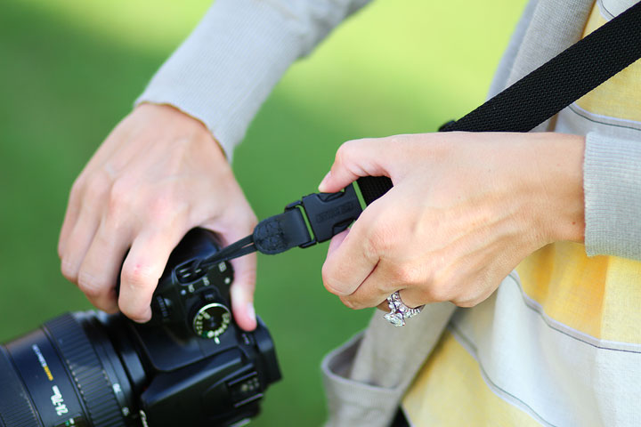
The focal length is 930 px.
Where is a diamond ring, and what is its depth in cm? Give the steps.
Position in the image: (400, 310)
Endpoints: (387, 302), (410, 317)
Apparent size = sqrt((410 - 387)^2 + (317 - 302)^2) = 27 px
Real size ≈ 1.4 cm
Depth = focal length * real size / apparent size = 930 * 1.4 / 27 = 48.2 cm
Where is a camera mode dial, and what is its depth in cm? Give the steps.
Position in the image: (211, 321)
Endpoints: (196, 334), (227, 308)
Apparent size = sqrt((227 - 196)^2 + (334 - 308)^2) = 40 px
Real size ≈ 2.4 cm
Depth = focal length * real size / apparent size = 930 * 2.4 / 40 = 55.8 cm
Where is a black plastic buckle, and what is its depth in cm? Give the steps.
Position in the image: (328, 213)
Endpoints: (299, 245), (358, 200)
Apparent size = sqrt((358 - 299)^2 + (245 - 200)^2) = 74 px
Real size ≈ 3.9 cm
Depth = focal length * real size / apparent size = 930 * 3.9 / 74 = 49.0 cm
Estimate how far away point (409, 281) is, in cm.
44.7
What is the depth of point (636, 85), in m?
0.44
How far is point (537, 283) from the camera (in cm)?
48.9
